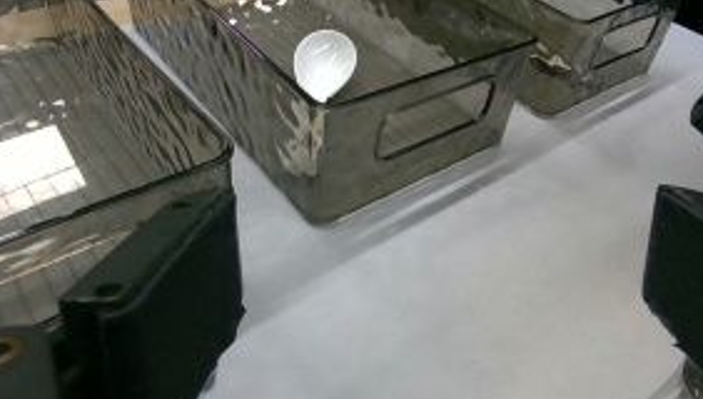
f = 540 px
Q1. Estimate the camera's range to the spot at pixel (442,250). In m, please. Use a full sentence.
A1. Measured from the camera, the spot at pixel (442,250) is 0.280m away.

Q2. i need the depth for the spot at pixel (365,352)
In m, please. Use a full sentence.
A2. The spot at pixel (365,352) has a depth from the camera of 0.235m.

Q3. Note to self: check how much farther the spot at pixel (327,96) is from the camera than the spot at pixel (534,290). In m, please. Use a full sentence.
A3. From the viewpoint, the spot at pixel (327,96) is farther than the spot at pixel (534,290) by approximately 0.084m.

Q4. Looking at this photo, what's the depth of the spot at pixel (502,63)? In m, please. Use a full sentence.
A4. The camera sees the spot at pixel (502,63) at a depth of 0.289m.

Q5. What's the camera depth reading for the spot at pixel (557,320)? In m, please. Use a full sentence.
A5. The spot at pixel (557,320) appears at a camera distance of 0.252m.

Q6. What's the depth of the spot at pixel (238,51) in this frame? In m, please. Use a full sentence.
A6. The z-distance from the camera to the spot at pixel (238,51) is 0.278m.

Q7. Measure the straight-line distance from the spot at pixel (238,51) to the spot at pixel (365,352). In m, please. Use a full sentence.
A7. Measured point to point, the spot at pixel (238,51) and the spot at pixel (365,352) are 0.160m apart.

